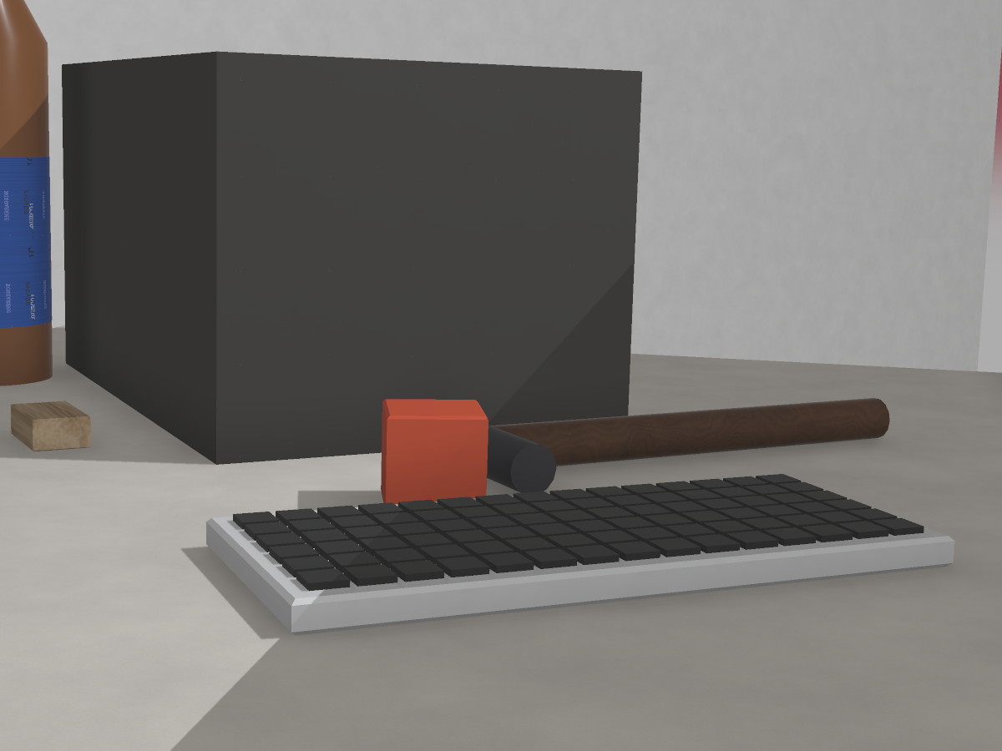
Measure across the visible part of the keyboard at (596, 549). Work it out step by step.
Real size: about 29.9 cm
Edge pixels: (238, 576), (923, 526)
Apparent size = sqrt((923 - 238)^2 + (576 - 526)^2) = 687 px
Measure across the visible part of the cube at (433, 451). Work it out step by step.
Real size: about 5.0 cm
Edge pixels: (382, 451), (487, 452)
Apparent size = sqrt((487 - 382)^2 + (452 - 451)^2) = 105 px
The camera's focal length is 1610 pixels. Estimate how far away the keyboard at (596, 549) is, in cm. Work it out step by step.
Depth = focal length * real size / apparent size = 1610 * 29.9 / 687 = 70.1 cm
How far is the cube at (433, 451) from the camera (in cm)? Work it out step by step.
Depth = focal length * real size / apparent size = 1610 * 5.0 / 105 = 76.7 cm
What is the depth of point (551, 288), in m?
0.951
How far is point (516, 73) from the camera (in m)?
0.920
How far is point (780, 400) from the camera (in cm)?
113.5
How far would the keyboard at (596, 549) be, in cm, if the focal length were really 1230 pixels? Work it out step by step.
Depth = focal length * real size / apparent size = 1230 * 29.9 / 687 = 53.5 cm
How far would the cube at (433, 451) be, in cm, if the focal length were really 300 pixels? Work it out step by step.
Depth = focal length * real size / apparent size = 300 * 5.0 / 105 = 14.3 cm
